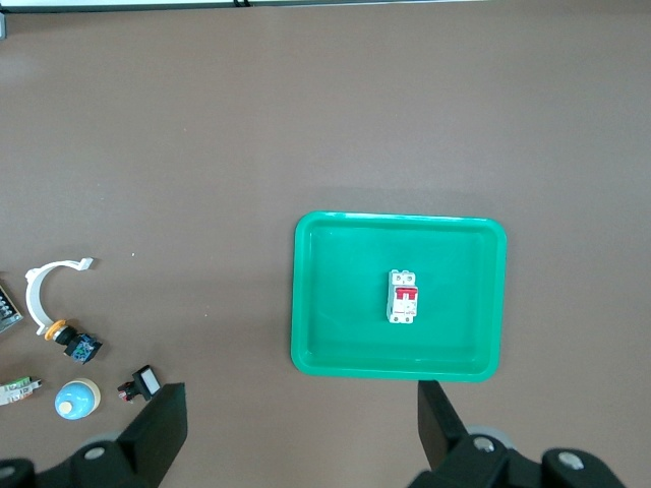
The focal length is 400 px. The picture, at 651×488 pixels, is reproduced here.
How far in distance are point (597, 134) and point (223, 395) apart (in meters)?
0.749

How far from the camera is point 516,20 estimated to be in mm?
616

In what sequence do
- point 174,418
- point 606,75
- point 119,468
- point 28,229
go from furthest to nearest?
point 28,229 > point 606,75 > point 174,418 > point 119,468

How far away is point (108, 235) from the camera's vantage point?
0.658 meters

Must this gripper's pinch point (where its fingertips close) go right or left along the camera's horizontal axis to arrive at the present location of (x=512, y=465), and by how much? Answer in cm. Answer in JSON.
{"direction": "right", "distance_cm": 5.8}

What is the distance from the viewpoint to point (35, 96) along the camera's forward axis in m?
0.648

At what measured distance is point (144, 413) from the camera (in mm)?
125

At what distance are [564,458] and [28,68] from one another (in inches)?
33.55

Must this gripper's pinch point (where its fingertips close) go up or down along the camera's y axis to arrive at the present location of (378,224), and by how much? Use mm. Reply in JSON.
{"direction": "up", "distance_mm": 94}

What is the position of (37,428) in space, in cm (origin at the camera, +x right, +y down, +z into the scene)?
(-50.9, 32.0, 68.3)

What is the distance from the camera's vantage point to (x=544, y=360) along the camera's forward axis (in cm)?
64.7

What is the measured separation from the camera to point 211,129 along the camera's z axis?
642 millimetres

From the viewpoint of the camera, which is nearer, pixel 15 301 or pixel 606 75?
pixel 606 75

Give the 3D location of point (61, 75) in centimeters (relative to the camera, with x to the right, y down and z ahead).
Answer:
(-44.1, -28.1, 64.4)

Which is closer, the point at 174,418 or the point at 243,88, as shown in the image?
the point at 174,418

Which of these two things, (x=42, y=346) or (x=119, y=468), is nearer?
(x=119, y=468)

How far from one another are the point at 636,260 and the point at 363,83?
0.526 m

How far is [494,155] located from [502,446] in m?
0.604

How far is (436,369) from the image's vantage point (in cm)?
63.3

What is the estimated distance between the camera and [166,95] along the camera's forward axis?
0.641 metres

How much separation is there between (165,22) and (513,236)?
66.3 cm

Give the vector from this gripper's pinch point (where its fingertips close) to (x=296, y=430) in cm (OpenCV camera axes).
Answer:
(-4.3, 25.6, 50.4)

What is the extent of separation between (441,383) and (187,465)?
18.11 inches

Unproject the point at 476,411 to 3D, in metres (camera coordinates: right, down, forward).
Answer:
(0.249, 0.278, 0.655)

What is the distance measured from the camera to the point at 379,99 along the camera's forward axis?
63.0 centimetres

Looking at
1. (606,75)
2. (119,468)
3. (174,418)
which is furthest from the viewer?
(606,75)

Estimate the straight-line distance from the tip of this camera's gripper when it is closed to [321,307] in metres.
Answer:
0.493
